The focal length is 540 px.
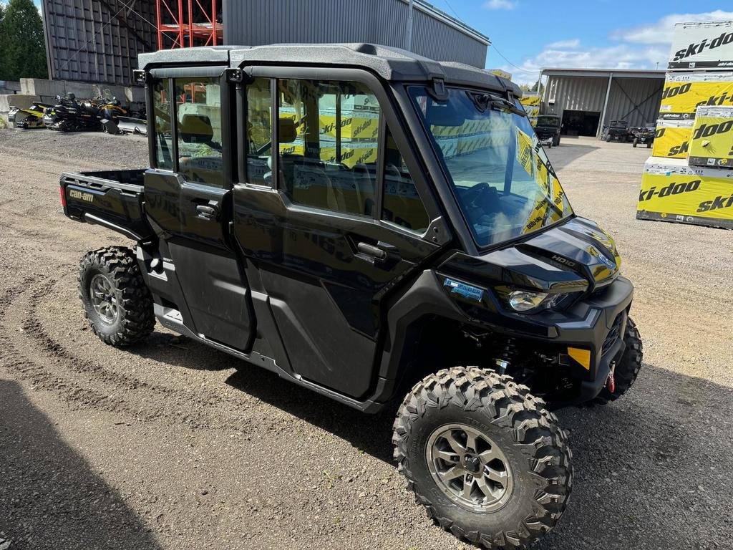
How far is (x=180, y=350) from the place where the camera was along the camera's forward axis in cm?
468

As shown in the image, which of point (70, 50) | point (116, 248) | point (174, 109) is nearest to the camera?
point (174, 109)

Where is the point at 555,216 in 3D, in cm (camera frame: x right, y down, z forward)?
(114, -35, 329)

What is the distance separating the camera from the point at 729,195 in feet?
33.4

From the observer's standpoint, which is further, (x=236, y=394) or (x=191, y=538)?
(x=236, y=394)

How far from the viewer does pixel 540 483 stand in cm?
246

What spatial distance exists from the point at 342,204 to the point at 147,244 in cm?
209

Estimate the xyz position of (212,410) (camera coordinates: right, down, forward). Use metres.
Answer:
(-1.07, 0.94, 3.77)

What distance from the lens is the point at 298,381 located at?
132 inches

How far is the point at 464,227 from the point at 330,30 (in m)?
22.1

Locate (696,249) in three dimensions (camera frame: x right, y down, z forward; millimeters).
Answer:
(5289, -408, 8703)

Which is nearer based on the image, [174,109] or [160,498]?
[160,498]

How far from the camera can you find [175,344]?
4793 mm

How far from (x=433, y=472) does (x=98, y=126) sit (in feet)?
69.8

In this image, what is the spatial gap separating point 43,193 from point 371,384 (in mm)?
9942

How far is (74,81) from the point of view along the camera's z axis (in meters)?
30.2

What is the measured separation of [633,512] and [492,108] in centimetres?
237

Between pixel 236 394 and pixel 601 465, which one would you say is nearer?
pixel 601 465

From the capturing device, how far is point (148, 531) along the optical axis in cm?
271

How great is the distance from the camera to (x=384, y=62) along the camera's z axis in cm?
259

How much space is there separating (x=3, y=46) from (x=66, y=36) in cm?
2577

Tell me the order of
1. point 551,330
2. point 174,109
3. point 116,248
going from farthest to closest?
point 116,248 > point 174,109 > point 551,330

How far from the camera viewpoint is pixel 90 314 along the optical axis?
4762mm
